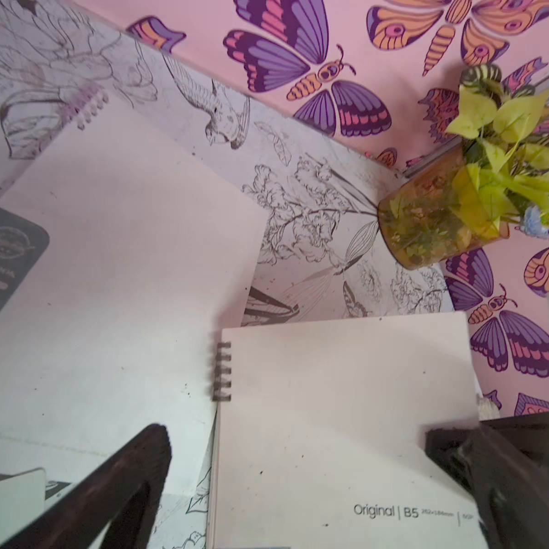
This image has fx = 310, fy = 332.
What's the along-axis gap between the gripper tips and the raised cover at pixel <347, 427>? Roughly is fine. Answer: Close to 8 centimetres.
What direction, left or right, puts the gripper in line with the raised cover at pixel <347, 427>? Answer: My answer: right.
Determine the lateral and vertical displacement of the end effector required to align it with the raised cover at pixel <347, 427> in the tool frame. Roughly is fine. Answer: Move 2 centimetres to the right and 10 centimetres down.
